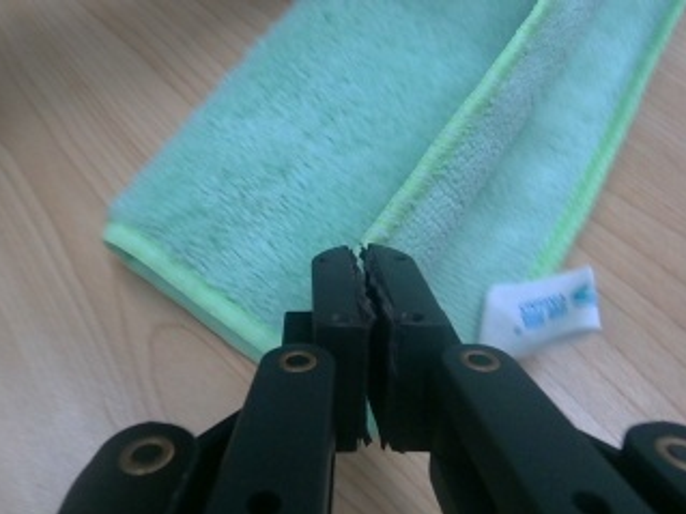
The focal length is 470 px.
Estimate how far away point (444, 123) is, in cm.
16.3
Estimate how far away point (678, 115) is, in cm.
15.4
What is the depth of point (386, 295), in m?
0.084
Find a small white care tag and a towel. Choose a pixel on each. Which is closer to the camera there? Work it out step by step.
Small white care tag: pixel (545, 310), depth ≈ 12.2 cm
Towel: pixel (411, 125), depth ≈ 16.5 cm
Depths: 12.2 < 16.5
Closer to the camera: small white care tag
